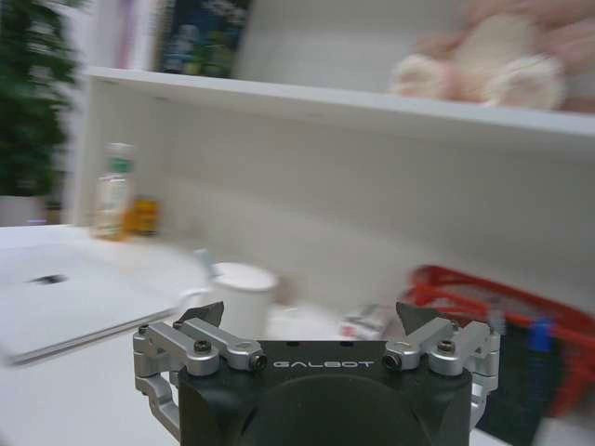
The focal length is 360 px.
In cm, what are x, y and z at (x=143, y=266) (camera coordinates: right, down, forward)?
(-27.9, 7.5, 67.9)

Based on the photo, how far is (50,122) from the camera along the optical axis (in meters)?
2.18

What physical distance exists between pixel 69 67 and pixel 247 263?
82.03 inches

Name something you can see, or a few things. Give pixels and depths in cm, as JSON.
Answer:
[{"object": "laptop", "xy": [65, 297], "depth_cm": 46.4}]

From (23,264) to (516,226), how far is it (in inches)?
30.37

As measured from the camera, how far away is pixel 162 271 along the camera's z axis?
2.208 ft

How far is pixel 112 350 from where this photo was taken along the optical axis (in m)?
0.40

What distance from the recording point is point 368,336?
538 mm

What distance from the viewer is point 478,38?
0.50 m

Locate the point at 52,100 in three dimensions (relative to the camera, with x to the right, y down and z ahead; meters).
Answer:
(-1.438, -0.753, 2.154)

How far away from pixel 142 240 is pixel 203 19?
49.5 centimetres

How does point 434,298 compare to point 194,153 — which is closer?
point 434,298

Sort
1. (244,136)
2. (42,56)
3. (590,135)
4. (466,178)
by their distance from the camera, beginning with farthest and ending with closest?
1. (42,56)
2. (244,136)
3. (466,178)
4. (590,135)

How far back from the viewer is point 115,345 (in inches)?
16.04

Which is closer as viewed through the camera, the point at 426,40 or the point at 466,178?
the point at 426,40

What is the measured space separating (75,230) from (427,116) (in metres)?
0.74

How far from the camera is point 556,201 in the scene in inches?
22.22

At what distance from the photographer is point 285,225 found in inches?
31.90
